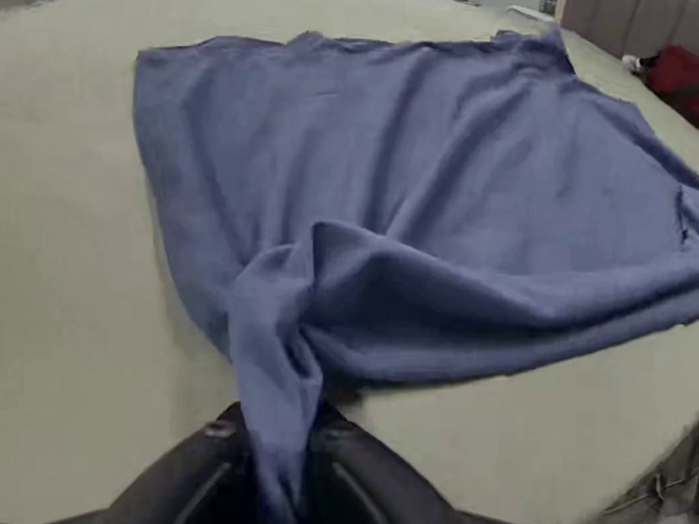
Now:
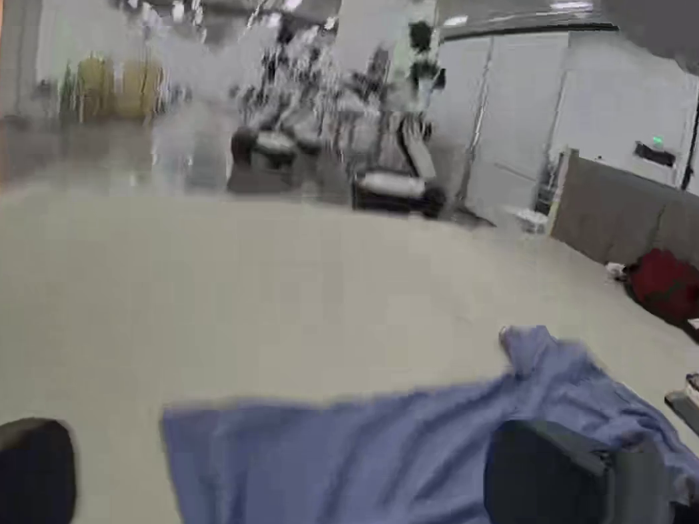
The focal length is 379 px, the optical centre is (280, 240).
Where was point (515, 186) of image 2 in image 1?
out of view
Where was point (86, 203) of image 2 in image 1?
[38, 16]
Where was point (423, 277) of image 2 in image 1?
[417, 15]
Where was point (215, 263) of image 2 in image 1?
[172, 17]
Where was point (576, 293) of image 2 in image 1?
[595, 57]
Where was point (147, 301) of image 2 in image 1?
[89, 55]
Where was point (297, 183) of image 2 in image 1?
out of view
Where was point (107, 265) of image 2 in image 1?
[52, 45]
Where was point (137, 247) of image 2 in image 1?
[86, 26]
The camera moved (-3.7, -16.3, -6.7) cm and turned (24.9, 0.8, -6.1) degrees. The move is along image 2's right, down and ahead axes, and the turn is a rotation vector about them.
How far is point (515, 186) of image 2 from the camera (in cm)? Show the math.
Match in image 1: out of view, so can't triangulate
Estimated depth: about 279.6 cm
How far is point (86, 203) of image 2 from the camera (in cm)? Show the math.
Match in image 1: (38, 16)
Lens distortion: too large to triangulate
Estimated depth: about 94.9 cm
